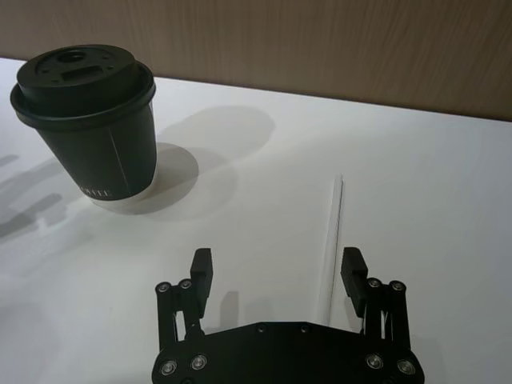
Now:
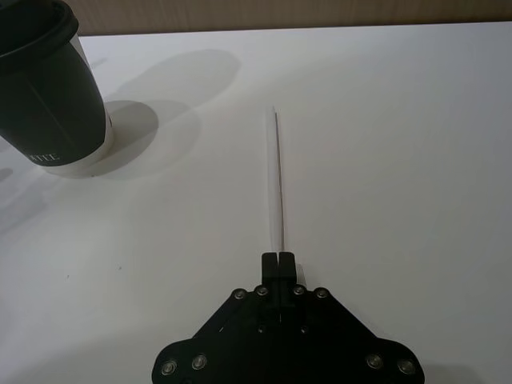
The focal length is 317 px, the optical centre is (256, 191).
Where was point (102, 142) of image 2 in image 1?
[149, 183]
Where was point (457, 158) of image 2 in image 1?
[464, 245]
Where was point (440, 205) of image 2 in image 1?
[448, 287]
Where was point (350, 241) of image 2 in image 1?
hidden
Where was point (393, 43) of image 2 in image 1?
[411, 125]
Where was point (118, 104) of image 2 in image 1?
[161, 146]
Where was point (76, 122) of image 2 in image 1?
[135, 167]
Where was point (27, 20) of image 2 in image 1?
[121, 85]
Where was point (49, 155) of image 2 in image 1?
[103, 191]
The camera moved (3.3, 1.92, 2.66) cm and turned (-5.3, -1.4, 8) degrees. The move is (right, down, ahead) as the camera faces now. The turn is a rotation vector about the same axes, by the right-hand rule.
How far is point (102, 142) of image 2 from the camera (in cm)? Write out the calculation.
Same point in image 1: (149, 183)
Lens distortion: small
Corrected for the turn = (149, 183) rotated by (5.3, 1.4, -8) degrees = (155, 168)
Parallax in x = 155 - 102 = 53 px
Pixels from centre = 155 - 256 = -101 px
Depth = (focal length * move right - pixels from centre * move ahead) / parallax = (317 * 3.3 - (-101) * 2.66) / 53 = (1046.1 - (-268.66)) / 53 = 1314.76 / 53 = 24.8 cm
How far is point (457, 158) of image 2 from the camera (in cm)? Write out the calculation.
Same point in image 1: (464, 245)
Lens distortion: small
Corrected for the turn = (464, 245) rotated by (5.3, 1.4, -8) degrees = (477, 186)
Parallax in y = 186 - 158 = 28 px
Pixels from centre = 186 - 191 = -5 px
Depth = (focal length * move down - pixels from centre * move ahead) / parallax = (317 * 1.92 - (-5) * 2.66) / 28 = (608.64 - (-13.3)) / 28 = 621.94 / 28 = 22.2 cm
